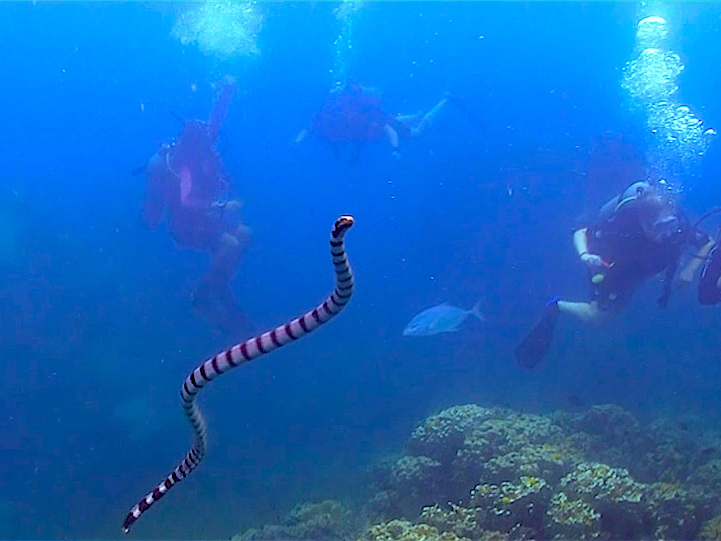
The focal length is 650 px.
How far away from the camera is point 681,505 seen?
19.0 feet

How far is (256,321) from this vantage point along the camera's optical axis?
24352 mm

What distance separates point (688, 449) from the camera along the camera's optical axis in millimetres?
8152

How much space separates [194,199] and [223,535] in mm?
5330

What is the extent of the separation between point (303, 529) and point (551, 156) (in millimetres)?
21726

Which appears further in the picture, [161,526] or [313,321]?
[161,526]

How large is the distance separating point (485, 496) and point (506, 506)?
0.21 metres

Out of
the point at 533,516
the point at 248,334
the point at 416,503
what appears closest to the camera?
the point at 533,516

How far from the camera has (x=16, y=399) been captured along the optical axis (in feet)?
44.3

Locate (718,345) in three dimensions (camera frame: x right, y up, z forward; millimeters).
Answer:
(10551, -2214, 19956)

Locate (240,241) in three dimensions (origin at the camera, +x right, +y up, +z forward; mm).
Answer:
(-2191, 526, 11700)

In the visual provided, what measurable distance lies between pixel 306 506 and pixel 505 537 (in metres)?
3.29

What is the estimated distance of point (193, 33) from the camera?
2607 cm

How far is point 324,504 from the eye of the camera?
801cm

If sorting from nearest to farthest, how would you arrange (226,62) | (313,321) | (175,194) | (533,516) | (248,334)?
(313,321) → (533,516) → (175,194) → (248,334) → (226,62)

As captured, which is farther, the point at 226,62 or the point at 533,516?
the point at 226,62

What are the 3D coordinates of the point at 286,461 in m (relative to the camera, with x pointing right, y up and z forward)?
(-1.34, -3.45, 11.66)

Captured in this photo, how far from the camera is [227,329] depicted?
511 inches

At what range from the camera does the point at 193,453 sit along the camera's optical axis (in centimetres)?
532

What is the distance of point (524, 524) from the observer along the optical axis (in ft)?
18.1

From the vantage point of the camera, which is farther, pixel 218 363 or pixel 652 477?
pixel 652 477

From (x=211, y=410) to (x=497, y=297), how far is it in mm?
11278

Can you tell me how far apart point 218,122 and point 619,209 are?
21.4 ft
